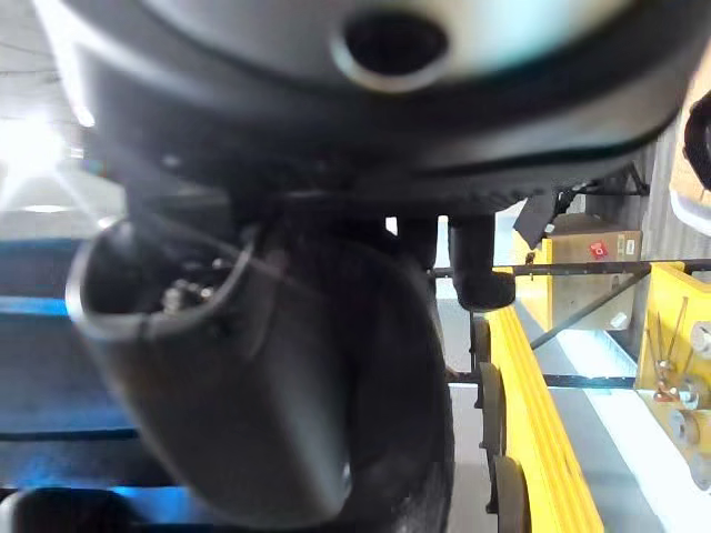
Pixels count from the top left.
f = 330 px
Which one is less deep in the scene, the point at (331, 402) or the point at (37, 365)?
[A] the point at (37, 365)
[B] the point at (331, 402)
[B] the point at (331, 402)
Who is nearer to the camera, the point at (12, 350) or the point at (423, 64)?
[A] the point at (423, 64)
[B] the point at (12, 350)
[A] the point at (423, 64)
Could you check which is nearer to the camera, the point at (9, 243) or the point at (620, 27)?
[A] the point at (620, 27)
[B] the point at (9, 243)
[A] the point at (620, 27)
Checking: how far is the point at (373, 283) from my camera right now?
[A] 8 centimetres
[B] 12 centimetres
[A] 8 centimetres
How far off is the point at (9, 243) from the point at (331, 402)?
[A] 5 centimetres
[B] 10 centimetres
[B] 10 centimetres
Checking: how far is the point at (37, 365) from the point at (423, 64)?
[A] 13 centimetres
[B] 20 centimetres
[A] 13 centimetres
